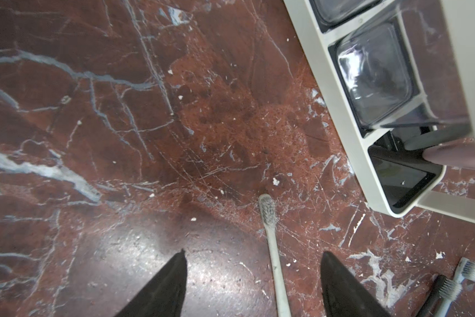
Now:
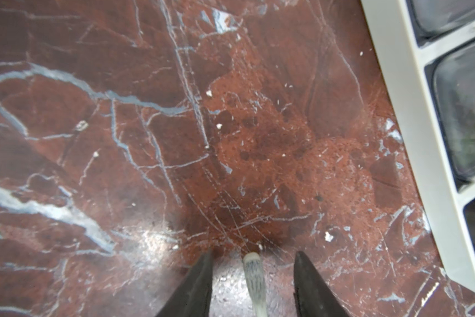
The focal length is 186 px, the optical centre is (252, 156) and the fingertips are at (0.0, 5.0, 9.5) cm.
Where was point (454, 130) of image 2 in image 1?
[356, 93]
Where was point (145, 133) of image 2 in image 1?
[119, 104]
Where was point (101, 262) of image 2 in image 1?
[89, 211]
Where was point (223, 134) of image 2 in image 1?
[184, 103]
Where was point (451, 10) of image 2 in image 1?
[342, 5]
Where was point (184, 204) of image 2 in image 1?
[156, 160]
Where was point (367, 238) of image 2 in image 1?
[306, 181]
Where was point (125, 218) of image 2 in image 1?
[108, 173]
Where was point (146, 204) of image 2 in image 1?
[125, 161]
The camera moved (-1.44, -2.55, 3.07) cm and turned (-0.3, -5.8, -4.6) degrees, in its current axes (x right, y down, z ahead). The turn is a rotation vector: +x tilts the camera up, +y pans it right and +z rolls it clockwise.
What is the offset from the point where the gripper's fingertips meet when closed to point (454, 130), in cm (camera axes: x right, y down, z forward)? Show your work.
In image 1: (356, 93)
Lens distortion: small
Without the rotation = (356, 93) rotated by (0.3, 5.8, 4.6) degrees = (388, 98)
Shift in x = 388 − 454 = -66 px
Pixels from centre = 388 − 252 = 136 px
Depth = (focal length × move right − pixels from centre × move ahead) / shift = (186 × (-1.44) − 136 × 3.07) / (-66) = (-267.84 − 417.52) / (-66) = -685.36 / (-66) = 10.4 cm
Right of the camera ≈ 11.4 cm
Down from the camera ≈ -1.3 cm
From the fingertips = (right, down, depth) − fingertips = (11.4, -1.3, 10.4) − (0.0, 5.0, 9.5) = (11.4, -6.3, 0.9) cm
Between the fingers? no
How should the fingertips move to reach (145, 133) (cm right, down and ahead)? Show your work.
In image 1: (119, 104)
Lens distortion: small
Without the rotation = (119, 104) rotated by (0.3, 5.8, 4.6) degrees = (150, 97)
Shift in y = 97 − 133 = -36 px
Pixels from centre = 97 − 156 = -59 px
Depth = (focal length × move down − pixels from centre × move ahead) / shift = (186 × (-2.55) − (-59) × 3.07) / (-36) = (-474.3 − (-181.13)) / (-36) = -293.17 / (-36) = 8.1 cm
Right of the camera = (x − centre x) × depth / focal length = (145 − 252) × 8.1 / 186 = -4.7 cm
Down from the camera = (y − centre y) × depth / focal length = (133 − 156) × 8.1 / 186 = -1.0 cm
From the fingertips = (right, down, depth) − fingertips = (-4.7, -1.0, 8.1) − (0.0, 5.0, 9.5) = (-4.7, -6.0, -1.4) cm
Between the fingers? no
